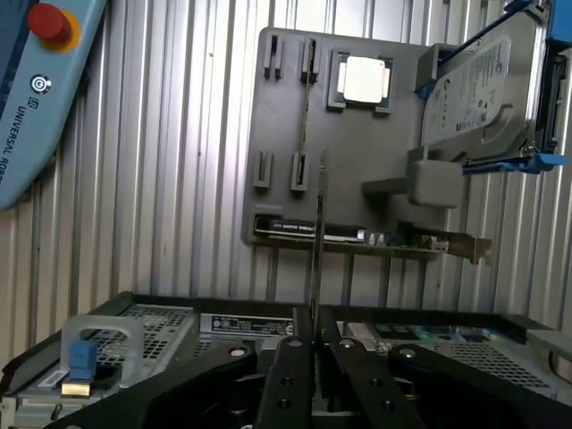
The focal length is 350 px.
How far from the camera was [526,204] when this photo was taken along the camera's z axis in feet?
1.24

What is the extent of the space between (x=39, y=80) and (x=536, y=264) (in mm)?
526

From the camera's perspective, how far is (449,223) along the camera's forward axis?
0.37 m

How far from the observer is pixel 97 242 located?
354mm

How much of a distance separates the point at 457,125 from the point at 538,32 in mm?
86

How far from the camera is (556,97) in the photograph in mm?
210

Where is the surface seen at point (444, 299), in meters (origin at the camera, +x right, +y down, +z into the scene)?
(0.172, 0.088, 0.377)

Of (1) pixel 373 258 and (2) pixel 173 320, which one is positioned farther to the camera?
(1) pixel 373 258

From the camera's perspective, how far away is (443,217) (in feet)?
1.20

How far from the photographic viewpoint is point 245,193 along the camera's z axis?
1.157 feet

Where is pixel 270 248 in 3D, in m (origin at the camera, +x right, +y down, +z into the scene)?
(-0.016, 0.032, 0.366)

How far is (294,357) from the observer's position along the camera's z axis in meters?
0.10

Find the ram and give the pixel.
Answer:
(319,231)

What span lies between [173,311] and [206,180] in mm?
135

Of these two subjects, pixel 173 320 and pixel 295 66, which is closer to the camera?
pixel 173 320

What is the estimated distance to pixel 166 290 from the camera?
1.186ft

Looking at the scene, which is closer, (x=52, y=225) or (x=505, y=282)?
(x=52, y=225)

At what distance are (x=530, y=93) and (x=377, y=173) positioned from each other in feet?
0.52
